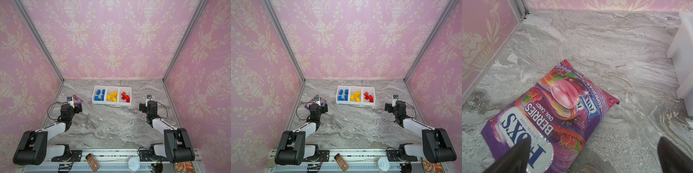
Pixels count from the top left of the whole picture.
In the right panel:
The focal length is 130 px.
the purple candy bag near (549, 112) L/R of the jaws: Left
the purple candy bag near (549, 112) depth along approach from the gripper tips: 7.2 centimeters
